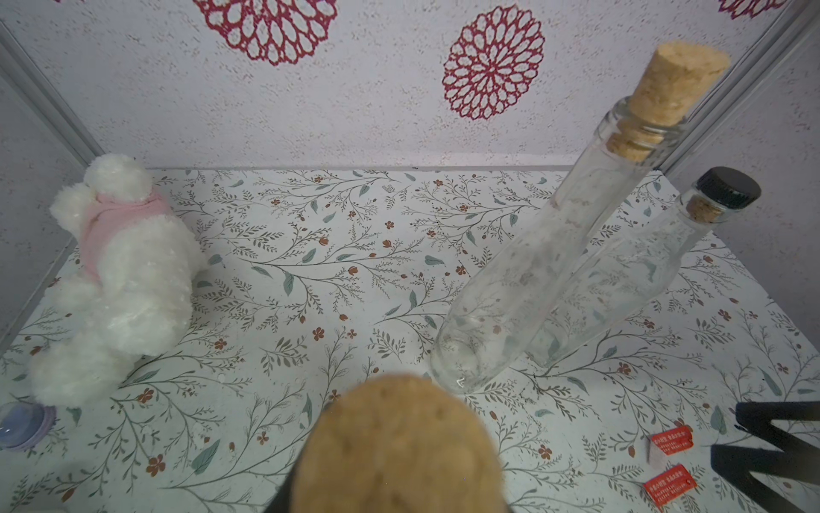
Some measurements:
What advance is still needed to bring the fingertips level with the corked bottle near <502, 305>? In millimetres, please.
122 mm
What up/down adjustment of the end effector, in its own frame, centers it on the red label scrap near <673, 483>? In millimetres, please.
Down by 271 mm
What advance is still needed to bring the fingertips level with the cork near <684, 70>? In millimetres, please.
55 mm
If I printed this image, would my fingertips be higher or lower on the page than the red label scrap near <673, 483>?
Higher
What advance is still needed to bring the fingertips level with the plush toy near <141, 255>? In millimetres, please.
225 mm
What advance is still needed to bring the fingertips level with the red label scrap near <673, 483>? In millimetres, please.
114 mm
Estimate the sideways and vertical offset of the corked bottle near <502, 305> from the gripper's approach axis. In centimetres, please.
Right by 8.8 cm / down by 4.8 cm
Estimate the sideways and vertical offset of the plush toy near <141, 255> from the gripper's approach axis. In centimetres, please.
Left by 28.0 cm / down by 6.0 cm
